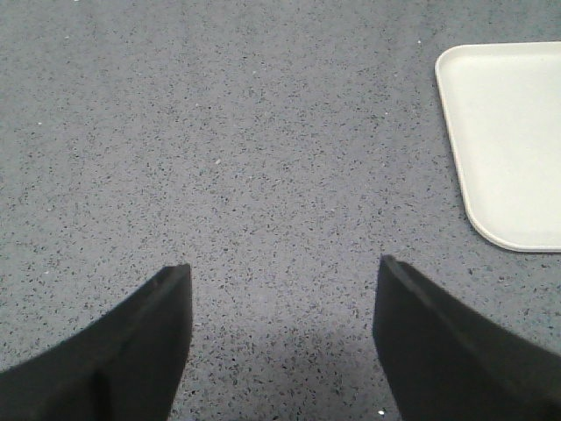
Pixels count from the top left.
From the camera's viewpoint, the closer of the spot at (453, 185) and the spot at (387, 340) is the spot at (387, 340).
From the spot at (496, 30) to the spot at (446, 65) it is 83 millimetres.
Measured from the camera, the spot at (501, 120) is 374 millimetres away.
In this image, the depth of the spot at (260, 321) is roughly 292 millimetres.
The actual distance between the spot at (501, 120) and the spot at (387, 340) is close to 327 millimetres.
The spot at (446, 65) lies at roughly 413 millimetres from the camera.
